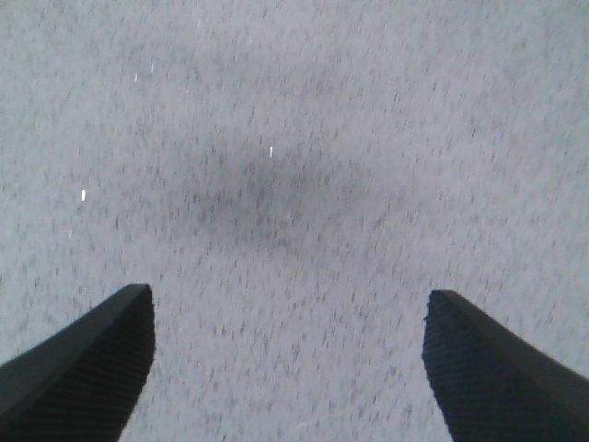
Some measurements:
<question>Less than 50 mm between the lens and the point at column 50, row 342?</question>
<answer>Nope.</answer>
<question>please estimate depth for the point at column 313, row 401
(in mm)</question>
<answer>Maybe 280 mm.</answer>
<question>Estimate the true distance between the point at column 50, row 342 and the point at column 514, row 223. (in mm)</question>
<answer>Best guess: 312 mm.</answer>
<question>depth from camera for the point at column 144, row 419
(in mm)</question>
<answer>I'd say 276 mm.</answer>
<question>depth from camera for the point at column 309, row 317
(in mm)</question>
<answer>297 mm or so.</answer>
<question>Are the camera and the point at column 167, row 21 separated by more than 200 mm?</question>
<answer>Yep.</answer>
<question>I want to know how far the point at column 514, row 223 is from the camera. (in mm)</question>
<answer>Depth: 322 mm.</answer>
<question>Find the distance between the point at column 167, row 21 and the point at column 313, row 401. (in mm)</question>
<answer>About 303 mm.</answer>
